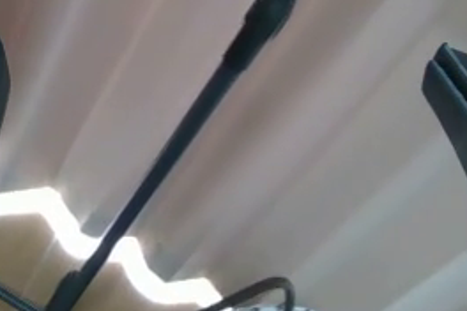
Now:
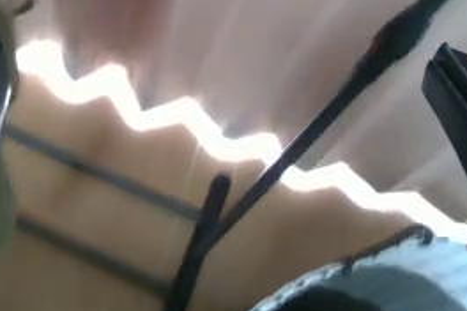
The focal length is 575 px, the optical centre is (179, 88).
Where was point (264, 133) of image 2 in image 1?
[128, 231]
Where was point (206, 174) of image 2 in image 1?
[56, 270]
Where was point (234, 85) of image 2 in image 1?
[103, 173]
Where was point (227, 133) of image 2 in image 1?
[84, 228]
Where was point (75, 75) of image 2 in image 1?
out of view
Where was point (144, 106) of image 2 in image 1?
out of view
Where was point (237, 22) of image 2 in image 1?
[114, 92]
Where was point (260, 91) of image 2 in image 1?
[130, 182]
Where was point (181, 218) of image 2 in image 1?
out of view
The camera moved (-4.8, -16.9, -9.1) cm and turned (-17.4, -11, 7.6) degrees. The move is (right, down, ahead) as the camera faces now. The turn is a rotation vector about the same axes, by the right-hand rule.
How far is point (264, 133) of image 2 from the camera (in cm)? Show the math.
In image 1: (128, 231)
Lens distortion: small
Corrected for the turn = (128, 231) rotated by (17.4, 11, -7.6) degrees = (247, 52)
Shift in y = 52 − 133 = -81 px
Pixels from centre = 52 − 88 = -36 px
Depth = (focal length × move down − pixels from centre × move ahead) / shift = (575 × (-16.9) − (-36) × (-9.1)) / (-81) = (-9717.5 − 327.6) / (-81) = -10045.1 / (-81) = 124.0 cm
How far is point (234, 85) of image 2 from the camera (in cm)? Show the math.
In image 1: (103, 173)
Lens distortion: small
Corrected for the turn = (103, 173) rotated by (17.4, 11, -7.6) degrees = (215, -1)
Shift in y = -1 − 85 = -86 px
Pixels from centre = -1 − 88 = -89 px
Depth = (focal length × move down − pixels from centre × move ahead) / shift = (575 × (-16.9) − (-89) × (-9.1)) / (-86) = (-9717.5 − 809.9) / (-86) = -10527.4 / (-86) = 122.4 cm
